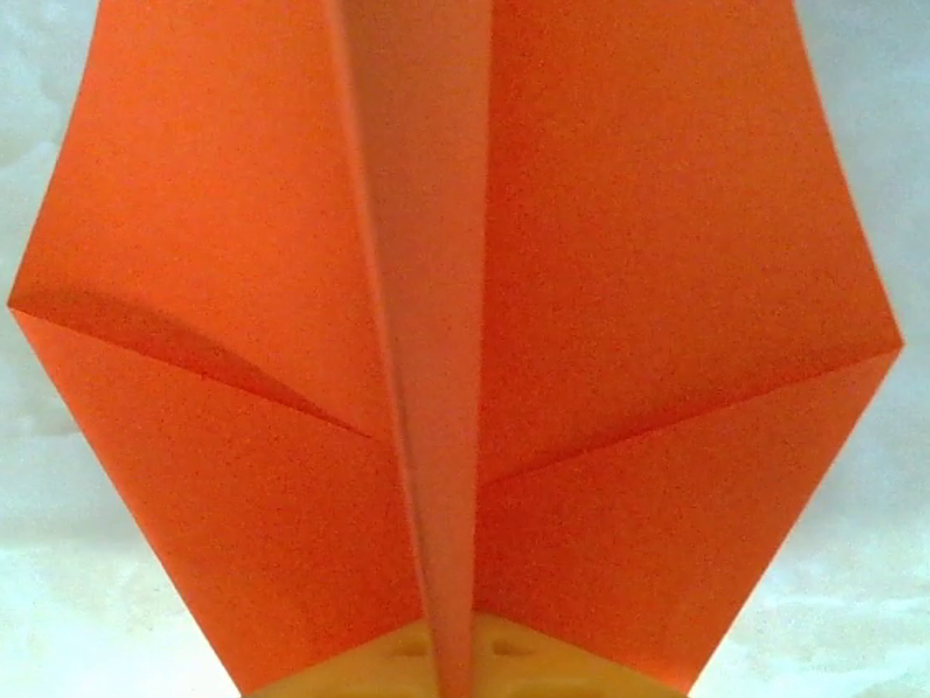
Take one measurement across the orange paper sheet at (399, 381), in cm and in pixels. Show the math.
Physical size ~ 12.4 cm
Edge pixels: (53, 381), (879, 381)
Size in the image = 879 - 53 = 826 px
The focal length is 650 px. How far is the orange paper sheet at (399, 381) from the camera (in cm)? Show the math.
Distance from the camera = focal length * physical size / size in the image = 650 * 12.4 / 826 = 9.8 cm
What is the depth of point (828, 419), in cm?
9.7
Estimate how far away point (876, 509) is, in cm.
10.2
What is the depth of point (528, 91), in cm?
8.7
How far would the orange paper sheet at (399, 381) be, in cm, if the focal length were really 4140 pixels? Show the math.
Distance from the camera = focal length * physical size / size in the image = 4140 * 12.4 / 826 = 62.2 cm
